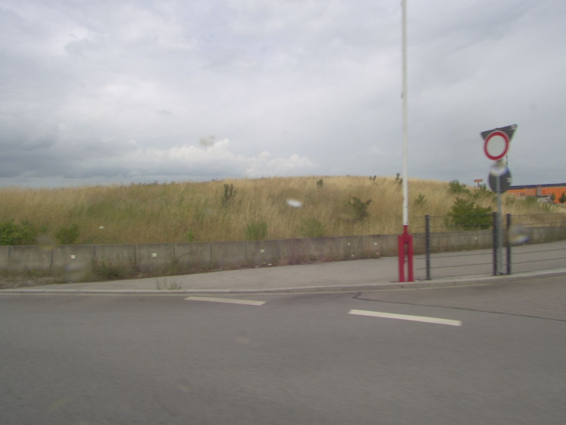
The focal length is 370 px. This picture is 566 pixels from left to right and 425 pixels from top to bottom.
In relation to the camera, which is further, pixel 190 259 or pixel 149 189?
pixel 149 189

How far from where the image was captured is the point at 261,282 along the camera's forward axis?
26.1 feet

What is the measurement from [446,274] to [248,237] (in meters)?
6.35

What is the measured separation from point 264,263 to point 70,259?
16.7 ft

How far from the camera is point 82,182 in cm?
1821

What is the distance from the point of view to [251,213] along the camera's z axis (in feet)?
52.6

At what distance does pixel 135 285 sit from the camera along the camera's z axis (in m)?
7.89

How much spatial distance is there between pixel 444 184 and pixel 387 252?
27.9 metres

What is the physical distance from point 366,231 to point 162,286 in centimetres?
882

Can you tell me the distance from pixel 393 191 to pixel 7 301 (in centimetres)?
2185

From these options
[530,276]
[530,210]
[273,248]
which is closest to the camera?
[530,276]

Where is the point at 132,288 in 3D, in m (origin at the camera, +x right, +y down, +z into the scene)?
(-2.95, 1.45, 7.41)

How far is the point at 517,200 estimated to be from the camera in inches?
1339

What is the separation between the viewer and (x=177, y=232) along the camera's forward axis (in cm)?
1380

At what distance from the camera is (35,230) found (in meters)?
12.3

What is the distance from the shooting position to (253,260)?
35.1 ft

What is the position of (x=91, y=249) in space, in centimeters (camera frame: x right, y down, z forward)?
(-509, 95, 1009)

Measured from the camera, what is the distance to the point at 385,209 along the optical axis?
18167 millimetres

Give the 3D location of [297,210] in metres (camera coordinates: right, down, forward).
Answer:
(0.71, -0.09, 17.76)

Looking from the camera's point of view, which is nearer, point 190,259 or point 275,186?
point 190,259

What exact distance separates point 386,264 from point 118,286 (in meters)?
6.81

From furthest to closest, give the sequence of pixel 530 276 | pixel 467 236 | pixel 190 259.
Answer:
1. pixel 467 236
2. pixel 190 259
3. pixel 530 276

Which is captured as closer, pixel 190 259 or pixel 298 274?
pixel 298 274
